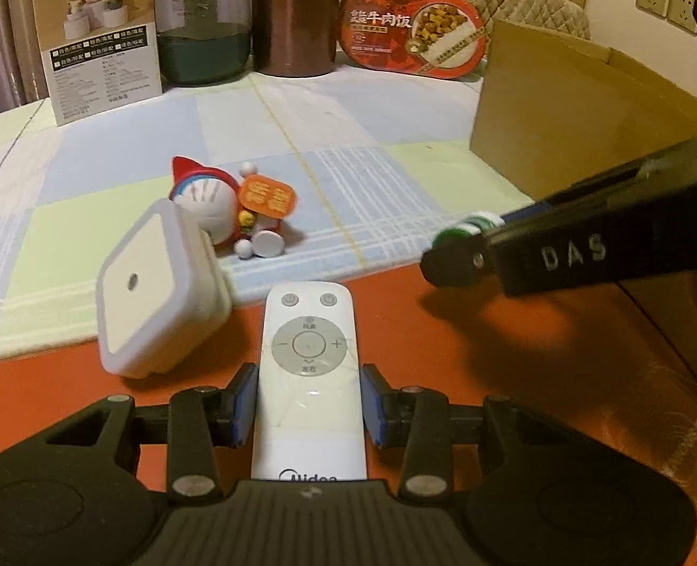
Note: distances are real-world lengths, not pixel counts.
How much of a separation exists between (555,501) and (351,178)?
263 millimetres

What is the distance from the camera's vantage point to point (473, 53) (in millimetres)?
476

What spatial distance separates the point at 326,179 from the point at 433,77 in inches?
13.05

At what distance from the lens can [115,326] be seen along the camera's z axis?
149 mm

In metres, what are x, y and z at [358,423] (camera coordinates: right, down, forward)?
(0.004, 0.051, 0.139)

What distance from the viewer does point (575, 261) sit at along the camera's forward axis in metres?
0.085

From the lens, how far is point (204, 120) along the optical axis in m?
0.342

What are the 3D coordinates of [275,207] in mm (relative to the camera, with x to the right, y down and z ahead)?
(-38, -41, 207)

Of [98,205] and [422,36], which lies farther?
[422,36]

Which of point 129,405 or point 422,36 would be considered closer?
point 129,405

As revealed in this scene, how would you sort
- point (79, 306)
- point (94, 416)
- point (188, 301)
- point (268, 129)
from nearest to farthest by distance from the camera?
1. point (94, 416)
2. point (188, 301)
3. point (79, 306)
4. point (268, 129)

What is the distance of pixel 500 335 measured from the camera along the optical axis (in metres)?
0.202

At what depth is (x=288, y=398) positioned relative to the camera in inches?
5.63

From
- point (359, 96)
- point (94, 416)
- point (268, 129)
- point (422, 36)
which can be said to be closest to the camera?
point (94, 416)

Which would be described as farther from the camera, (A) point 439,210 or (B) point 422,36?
(B) point 422,36

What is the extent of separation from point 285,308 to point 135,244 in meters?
0.076

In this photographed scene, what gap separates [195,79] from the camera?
399mm

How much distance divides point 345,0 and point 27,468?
1.889ft

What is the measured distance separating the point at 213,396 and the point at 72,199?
238 mm

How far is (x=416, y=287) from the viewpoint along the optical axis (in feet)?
0.718

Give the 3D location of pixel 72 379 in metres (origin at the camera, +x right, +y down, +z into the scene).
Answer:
(-0.130, 0.047, 0.152)

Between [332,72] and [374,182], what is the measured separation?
0.898 feet

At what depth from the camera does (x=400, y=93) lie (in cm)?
43.6
